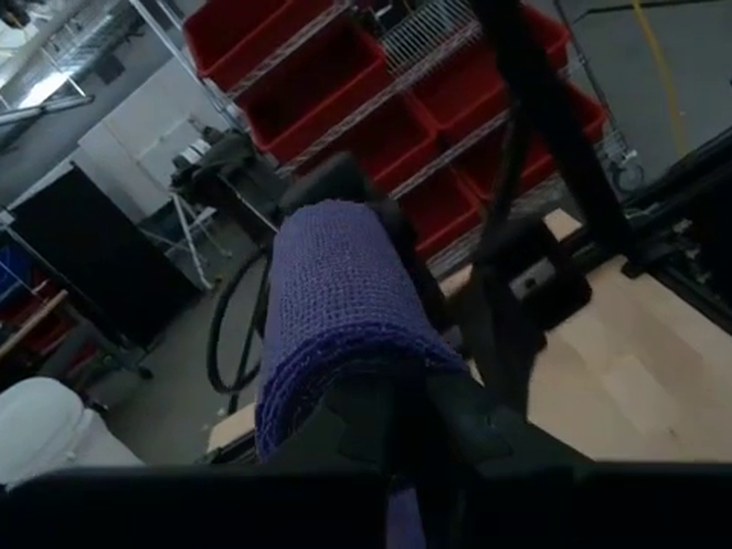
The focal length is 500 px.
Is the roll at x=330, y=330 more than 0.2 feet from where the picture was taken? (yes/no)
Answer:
Yes.
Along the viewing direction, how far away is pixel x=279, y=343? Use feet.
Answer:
Approximately 0.3 feet.
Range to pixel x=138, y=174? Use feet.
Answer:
Approximately 15.1 feet.
